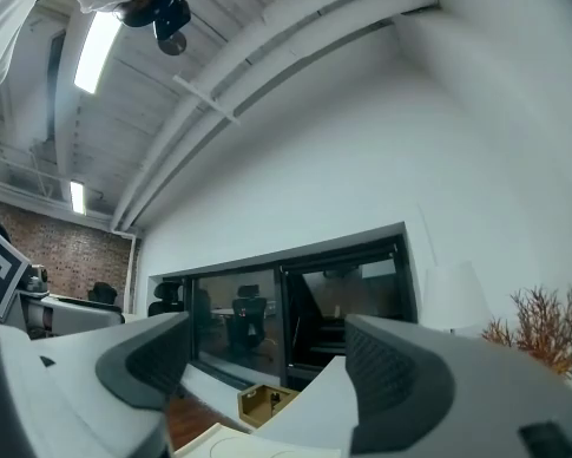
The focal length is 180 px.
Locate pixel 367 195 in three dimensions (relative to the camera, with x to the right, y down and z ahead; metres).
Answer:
(0.433, -0.177, 0.902)

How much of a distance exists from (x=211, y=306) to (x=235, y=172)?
1.515 m

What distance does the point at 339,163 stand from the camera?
3.390ft

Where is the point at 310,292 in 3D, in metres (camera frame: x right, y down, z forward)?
(0.217, 0.539, 1.471)

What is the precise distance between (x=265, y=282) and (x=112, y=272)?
348.5 centimetres

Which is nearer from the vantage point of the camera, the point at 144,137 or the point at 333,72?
the point at 333,72

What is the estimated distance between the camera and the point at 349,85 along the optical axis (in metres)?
1.106

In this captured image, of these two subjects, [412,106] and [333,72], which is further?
[333,72]

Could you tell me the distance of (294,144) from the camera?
1.265 meters

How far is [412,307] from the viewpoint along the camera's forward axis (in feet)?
2.818

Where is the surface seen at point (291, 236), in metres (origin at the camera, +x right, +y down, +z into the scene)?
(0.037, 0.048, 1.102)

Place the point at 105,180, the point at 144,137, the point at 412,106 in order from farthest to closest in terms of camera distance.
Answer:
the point at 105,180, the point at 144,137, the point at 412,106

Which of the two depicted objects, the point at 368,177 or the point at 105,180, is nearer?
the point at 368,177

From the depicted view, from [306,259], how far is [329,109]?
1126 mm

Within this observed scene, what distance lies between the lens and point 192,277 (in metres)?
2.155

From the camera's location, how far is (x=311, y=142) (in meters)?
1.182

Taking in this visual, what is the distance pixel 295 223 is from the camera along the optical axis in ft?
3.640

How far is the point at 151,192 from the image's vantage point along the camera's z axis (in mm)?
1875

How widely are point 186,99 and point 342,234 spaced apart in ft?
4.373

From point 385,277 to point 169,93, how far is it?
96.00 inches

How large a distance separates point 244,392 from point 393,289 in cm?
127.7

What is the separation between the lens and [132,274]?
280.6cm

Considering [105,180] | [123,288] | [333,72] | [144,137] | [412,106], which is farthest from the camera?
[123,288]
